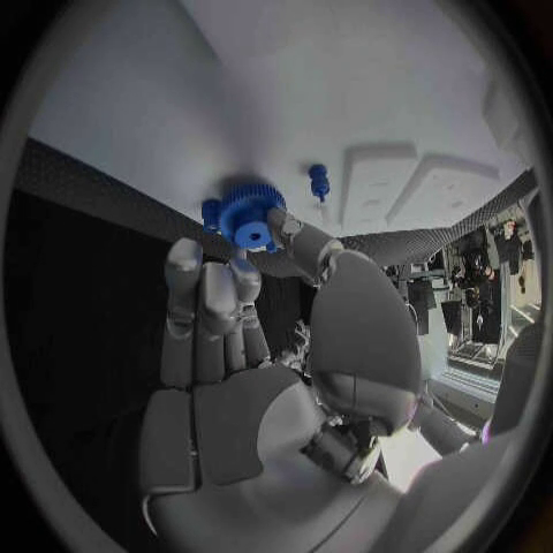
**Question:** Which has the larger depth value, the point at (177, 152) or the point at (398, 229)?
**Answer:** the point at (398, 229)

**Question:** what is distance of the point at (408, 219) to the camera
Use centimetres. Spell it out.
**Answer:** sixteen centimetres

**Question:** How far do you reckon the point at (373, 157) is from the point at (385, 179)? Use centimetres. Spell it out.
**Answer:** three centimetres

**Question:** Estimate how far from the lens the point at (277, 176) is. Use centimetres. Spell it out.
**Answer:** eleven centimetres

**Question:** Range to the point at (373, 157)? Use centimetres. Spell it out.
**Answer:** eight centimetres

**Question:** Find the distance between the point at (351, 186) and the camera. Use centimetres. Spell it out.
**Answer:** eleven centimetres

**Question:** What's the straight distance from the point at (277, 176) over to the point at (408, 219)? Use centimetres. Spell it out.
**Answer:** nineteen centimetres

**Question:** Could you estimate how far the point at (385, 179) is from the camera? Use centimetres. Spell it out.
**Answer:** nine centimetres

